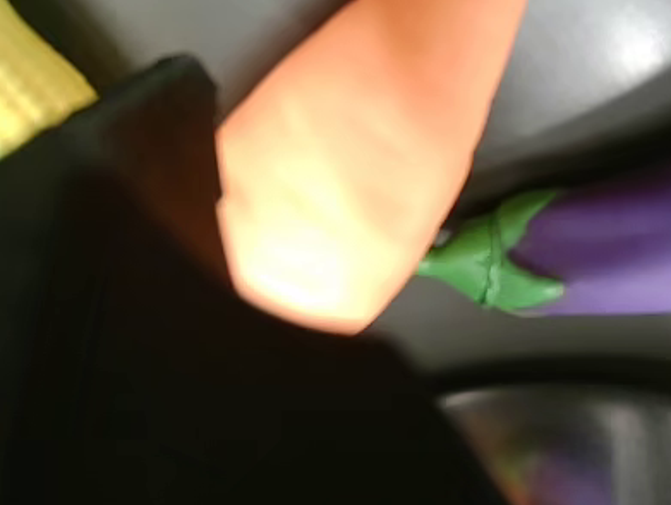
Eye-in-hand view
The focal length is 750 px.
Camera distance of the spot at <14, 83>? In inches, please.
=> 5.1 inches.
The spot at <373, 7> is how far from the camera? In inches, please.
=> Looks like 4.9 inches.
Pick the farther one: the spot at <493, 279> or the spot at <414, 86>.
=> The spot at <493, 279> sits farther back.
